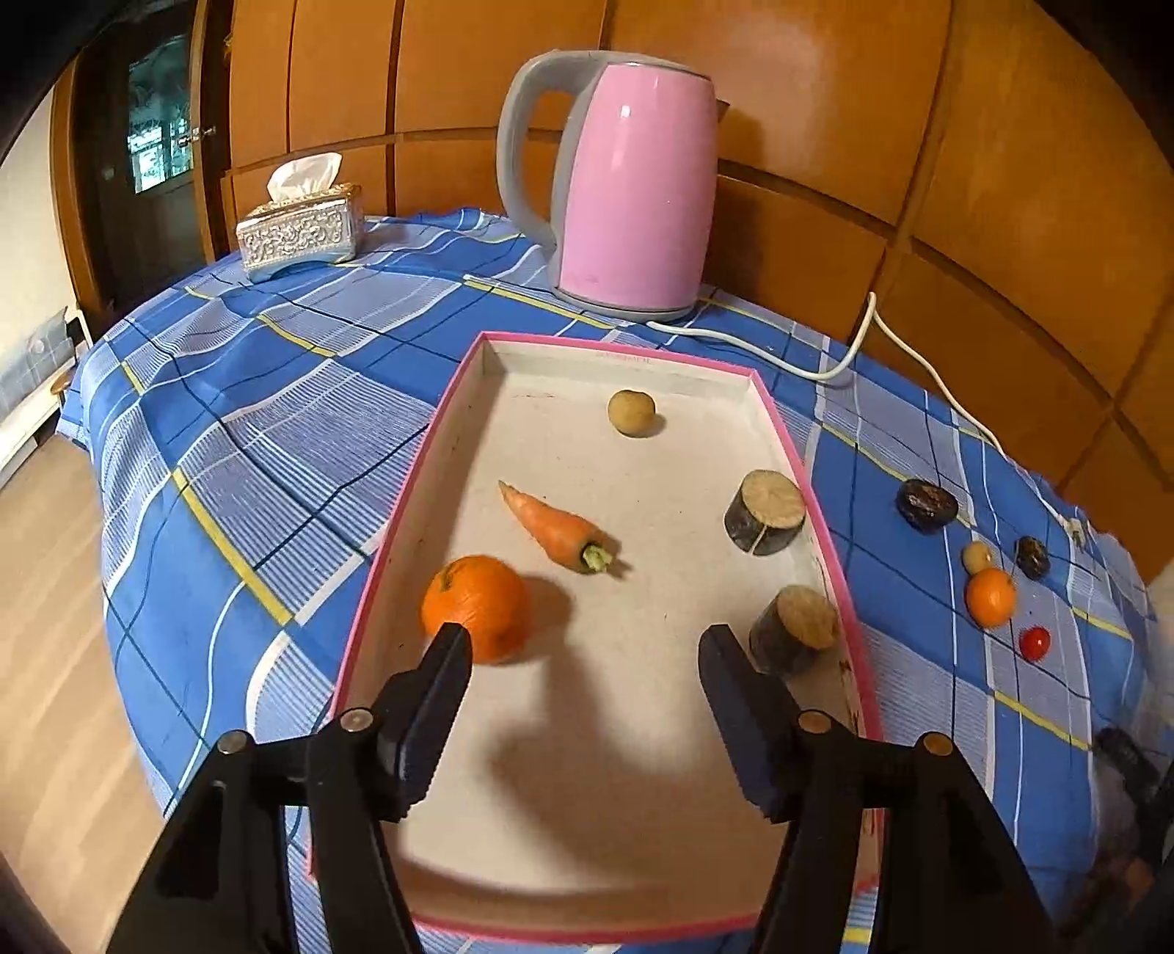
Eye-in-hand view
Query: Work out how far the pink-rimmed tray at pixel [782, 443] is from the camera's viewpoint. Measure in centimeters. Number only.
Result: 23.2
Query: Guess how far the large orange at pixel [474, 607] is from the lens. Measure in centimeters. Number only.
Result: 14.1
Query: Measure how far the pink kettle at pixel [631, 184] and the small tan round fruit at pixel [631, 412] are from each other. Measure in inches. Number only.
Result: 7.7
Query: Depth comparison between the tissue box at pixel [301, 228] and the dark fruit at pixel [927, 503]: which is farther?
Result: tissue box
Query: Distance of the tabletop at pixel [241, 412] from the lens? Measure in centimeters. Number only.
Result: 23.9
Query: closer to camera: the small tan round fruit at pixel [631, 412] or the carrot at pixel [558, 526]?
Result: carrot
